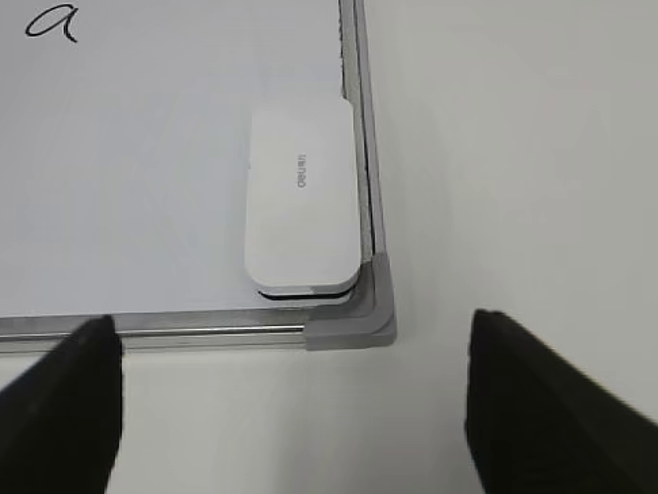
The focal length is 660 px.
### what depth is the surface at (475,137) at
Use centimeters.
About 41.8 centimeters.

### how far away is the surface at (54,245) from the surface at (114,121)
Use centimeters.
About 9.8 centimeters.

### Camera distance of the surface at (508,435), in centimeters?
About 10.2 centimeters.

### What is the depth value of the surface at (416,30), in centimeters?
About 46.9 centimeters.

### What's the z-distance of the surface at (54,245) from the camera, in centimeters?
About 38.6 centimeters.

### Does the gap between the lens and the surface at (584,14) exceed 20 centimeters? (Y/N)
Y.

